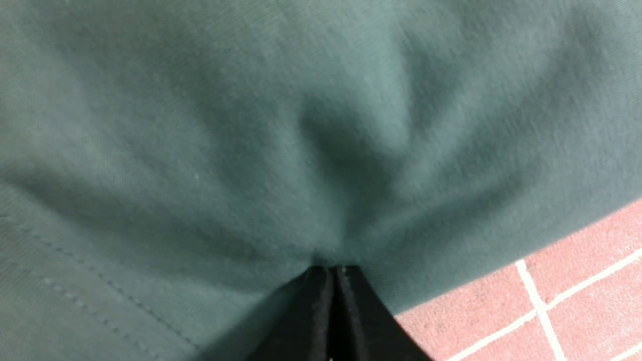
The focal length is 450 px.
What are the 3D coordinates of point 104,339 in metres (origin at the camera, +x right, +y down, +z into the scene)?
(-0.051, 0.035, 0.105)

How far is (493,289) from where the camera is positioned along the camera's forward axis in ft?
0.432

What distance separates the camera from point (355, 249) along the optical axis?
0.374 ft

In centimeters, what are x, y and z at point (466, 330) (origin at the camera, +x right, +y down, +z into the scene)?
(4.2, 4.3, 13.5)

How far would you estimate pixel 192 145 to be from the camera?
9.8 cm

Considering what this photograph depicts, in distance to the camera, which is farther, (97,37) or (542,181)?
(542,181)

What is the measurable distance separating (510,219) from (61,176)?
0.104 metres

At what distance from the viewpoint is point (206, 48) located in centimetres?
9.2

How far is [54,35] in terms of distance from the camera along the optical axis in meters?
0.089

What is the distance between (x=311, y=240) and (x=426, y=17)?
57mm

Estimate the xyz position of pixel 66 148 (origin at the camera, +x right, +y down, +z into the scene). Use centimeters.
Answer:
(-5.2, -0.8, 9.3)

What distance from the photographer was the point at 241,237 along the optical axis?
4.16 inches

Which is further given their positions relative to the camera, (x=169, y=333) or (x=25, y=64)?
(x=169, y=333)

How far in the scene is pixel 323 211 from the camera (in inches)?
4.26

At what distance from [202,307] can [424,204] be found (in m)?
0.060

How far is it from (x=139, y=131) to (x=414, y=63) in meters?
0.061

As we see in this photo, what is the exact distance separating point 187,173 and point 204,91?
0.72 inches

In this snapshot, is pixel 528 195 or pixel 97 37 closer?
pixel 97 37

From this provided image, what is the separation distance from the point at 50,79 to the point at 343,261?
0.249 ft

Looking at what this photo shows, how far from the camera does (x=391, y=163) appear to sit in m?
0.105

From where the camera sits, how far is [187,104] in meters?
0.095
